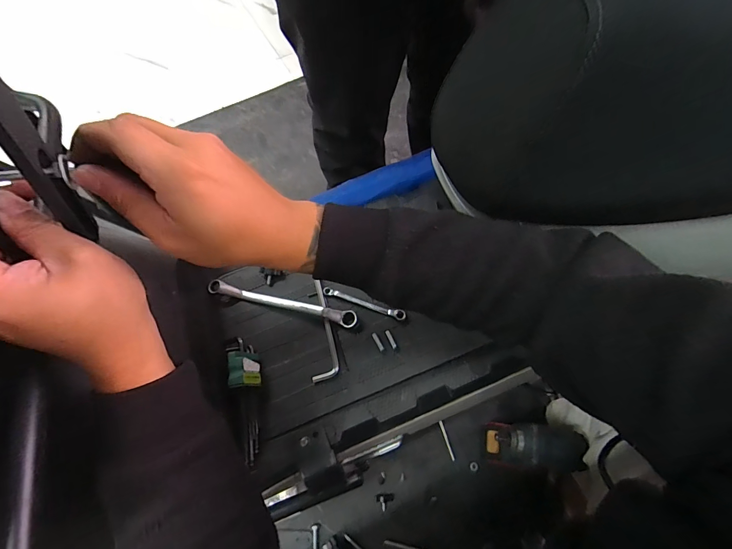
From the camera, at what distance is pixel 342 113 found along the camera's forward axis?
63.4 cm

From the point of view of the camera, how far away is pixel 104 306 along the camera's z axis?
0.229 meters

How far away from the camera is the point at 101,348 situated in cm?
23.2

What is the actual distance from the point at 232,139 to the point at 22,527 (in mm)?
1224

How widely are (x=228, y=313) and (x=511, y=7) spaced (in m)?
0.538

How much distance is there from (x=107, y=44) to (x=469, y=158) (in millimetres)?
2057

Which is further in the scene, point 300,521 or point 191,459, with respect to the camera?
point 300,521

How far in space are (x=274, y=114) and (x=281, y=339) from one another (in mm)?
977

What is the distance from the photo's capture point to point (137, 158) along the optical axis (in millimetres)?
207

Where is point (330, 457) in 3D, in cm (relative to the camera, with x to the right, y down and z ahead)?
(-4.9, 25.4, 49.3)

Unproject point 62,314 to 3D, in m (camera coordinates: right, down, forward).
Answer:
(-0.182, 0.024, 0.213)

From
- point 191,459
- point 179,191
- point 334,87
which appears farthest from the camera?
point 334,87

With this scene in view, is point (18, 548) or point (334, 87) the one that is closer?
point (18, 548)

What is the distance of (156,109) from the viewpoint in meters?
1.425

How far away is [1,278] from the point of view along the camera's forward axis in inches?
7.80

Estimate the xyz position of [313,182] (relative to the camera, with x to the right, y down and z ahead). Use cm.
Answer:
(-16.0, -28.2, 109.2)

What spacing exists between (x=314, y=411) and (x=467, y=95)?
445 millimetres

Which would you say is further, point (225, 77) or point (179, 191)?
point (225, 77)

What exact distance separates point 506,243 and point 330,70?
0.452 meters

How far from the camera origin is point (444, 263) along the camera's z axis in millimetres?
278

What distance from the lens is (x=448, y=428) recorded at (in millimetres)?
807

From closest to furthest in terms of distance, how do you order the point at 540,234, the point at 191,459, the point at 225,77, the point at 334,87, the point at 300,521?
the point at 191,459, the point at 540,234, the point at 334,87, the point at 300,521, the point at 225,77

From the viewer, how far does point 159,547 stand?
0.819 ft
